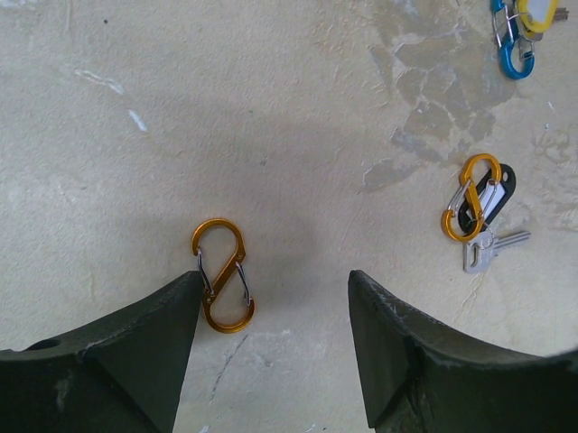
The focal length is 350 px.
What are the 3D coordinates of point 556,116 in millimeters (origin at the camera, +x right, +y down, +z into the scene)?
(164, -64, 216)

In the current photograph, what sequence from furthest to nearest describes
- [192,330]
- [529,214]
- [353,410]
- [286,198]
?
[529,214] → [353,410] → [286,198] → [192,330]

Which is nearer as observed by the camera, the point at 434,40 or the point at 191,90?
the point at 191,90

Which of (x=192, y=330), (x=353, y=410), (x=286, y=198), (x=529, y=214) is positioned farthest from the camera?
(x=529, y=214)

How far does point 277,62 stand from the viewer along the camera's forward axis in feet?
0.510

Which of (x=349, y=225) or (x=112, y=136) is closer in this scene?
(x=112, y=136)

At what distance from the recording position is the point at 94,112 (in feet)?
0.439

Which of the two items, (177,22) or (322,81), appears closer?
(177,22)

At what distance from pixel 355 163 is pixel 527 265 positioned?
0.139 m

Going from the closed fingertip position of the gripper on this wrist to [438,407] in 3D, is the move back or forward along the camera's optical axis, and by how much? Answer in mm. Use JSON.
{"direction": "back", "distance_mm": 88}

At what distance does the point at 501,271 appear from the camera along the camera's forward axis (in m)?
0.213

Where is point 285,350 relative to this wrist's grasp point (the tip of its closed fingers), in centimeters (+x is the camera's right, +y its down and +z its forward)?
(0.4, 3.9, 2.2)

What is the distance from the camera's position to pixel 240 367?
16.3 cm

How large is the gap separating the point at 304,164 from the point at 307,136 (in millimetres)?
13

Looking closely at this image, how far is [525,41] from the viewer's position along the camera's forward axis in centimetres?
20.0

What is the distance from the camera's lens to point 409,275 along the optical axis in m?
0.190

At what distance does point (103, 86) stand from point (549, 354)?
30.5cm

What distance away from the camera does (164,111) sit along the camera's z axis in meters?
0.142

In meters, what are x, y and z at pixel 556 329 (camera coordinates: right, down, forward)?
(0.178, 0.075, 0.235)

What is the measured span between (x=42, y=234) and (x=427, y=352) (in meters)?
0.139

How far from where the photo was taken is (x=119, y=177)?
0.456 feet

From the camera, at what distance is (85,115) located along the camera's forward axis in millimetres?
133

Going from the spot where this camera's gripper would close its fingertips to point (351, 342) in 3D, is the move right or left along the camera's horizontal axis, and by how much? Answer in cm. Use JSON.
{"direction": "right", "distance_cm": 3.8}

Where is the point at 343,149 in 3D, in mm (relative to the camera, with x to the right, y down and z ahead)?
(24, -34, 170)

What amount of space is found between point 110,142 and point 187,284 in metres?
0.064

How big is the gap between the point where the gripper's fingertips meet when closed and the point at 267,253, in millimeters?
17

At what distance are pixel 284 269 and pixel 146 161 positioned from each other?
0.251 feet
